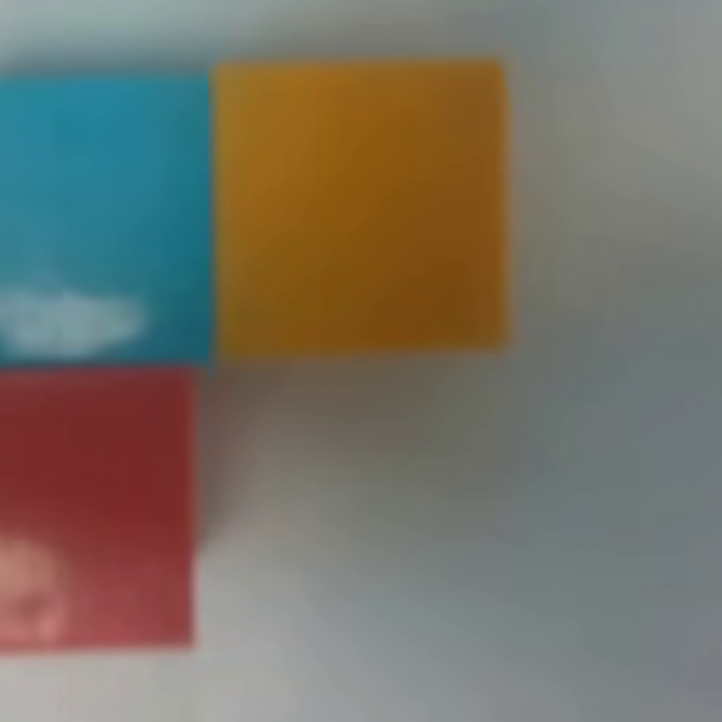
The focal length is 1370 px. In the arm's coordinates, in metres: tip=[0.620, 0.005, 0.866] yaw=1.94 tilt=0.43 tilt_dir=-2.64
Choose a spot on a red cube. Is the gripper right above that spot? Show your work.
Red cube: at (46, 511)
Going straight down, the gripper lands at: (244, 418)
Error right in the picture: about -0.025 m
Error up in the picture: about -0.006 m
Picture right, in the arm's axes = (cos(yaw), sin(yaw)) = (cos(1.94), sin(1.94)) = (-0.361, 0.933)
Picture up, in the arm's axes = (-sin(yaw), cos(yaw)) = (-0.933, -0.361)
Move = error right * picture right + error up * picture up = -0.025 * (-0.361, 0.933) + (-0.006) * (-0.933, -0.361) = (0.015, -0.021) m
Target = tip + move = (0.620, 0.005) + (0.015, -0.021) = (0.635, -0.016) m
Length of the move = sqrt(0.015^2 + (-0.021)^2) = 0.026 m
Lined up (within 0.02 m)? 0.026 >= 0.02, so no
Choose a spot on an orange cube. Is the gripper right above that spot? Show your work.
Orange cube: at (364, 208)
Going straight down, the gripper lands at: (244, 418)
Error right in the picture: about 0.016 m
Error up in the picture: about 0.033 m
Picture right, in the arm's axes = (cos(yaw), sin(yaw)) = (cos(1.94), sin(1.94)) = (-0.361, 0.933)
Picture up, in the arm's axes = (-sin(yaw), cos(yaw)) = (-0.933, -0.361)
Move = error right * picture right + error up * picture up = 0.016 * (-0.361, 0.933) + 0.033 * (-0.933, -0.361) = (-0.037, 0.003) m
Target = tip + move = (0.620, 0.005) + (-0.037, 0.003) = (0.583, 0.008) m
Length of the move = sqrt((-0.037)^2 + 0.003^2) = 0.037 m
Lined up (within 0.02 m)? 0.037 >= 0.02, so no
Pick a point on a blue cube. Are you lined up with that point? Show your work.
Blue cube: at (66, 222)
Going straight down, the gripper lands at: (244, 418)
Error right in the picture: about -0.023 m
Error up in the picture: about 0.031 m
Picture right, in the arm's axes = (cos(yaw), sin(yaw)) = (cos(1.94), sin(1.94)) = (-0.361, 0.933)
Picture up, in the arm's axes = (-sin(yaw), cos(yaw)) = (-0.933, -0.361)
Move = error right * picture right + error up * picture up = -0.023 * (-0.361, 0.933) + 0.031 * (-0.933, -0.361) = (-0.021, -0.033) m
Target = tip + move = (0.620, 0.005) + (-0.021, -0.033) = (0.599, -0.028) m
Length of the move = sqrt((-0.021)^2 + (-0.033)^2) = 0.039 m
Lined up (within 0.02 m)? 0.039 >= 0.02, so no
